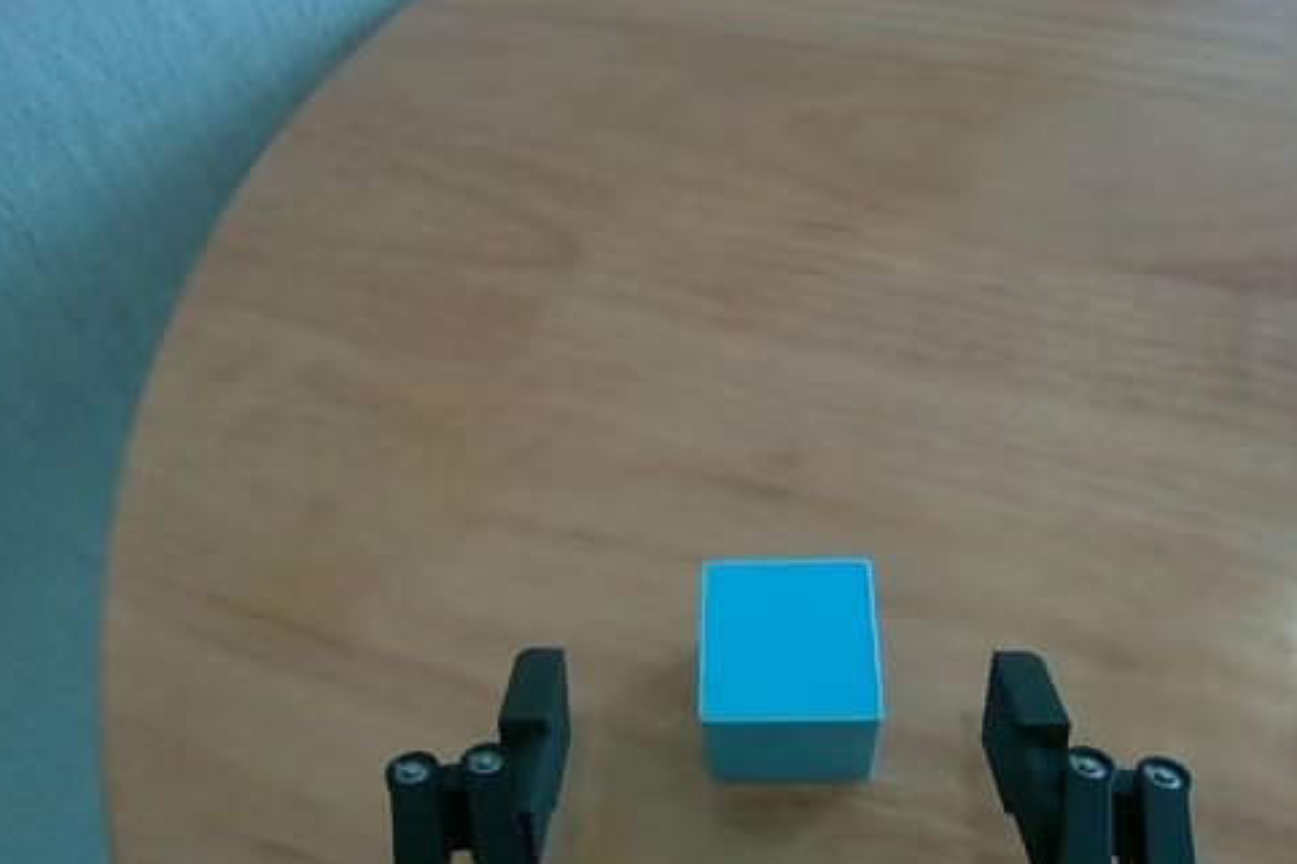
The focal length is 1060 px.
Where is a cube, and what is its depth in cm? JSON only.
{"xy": [792, 706], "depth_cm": 17.3}
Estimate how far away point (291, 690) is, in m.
0.213
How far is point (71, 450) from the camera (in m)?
0.391
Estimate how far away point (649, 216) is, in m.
0.293
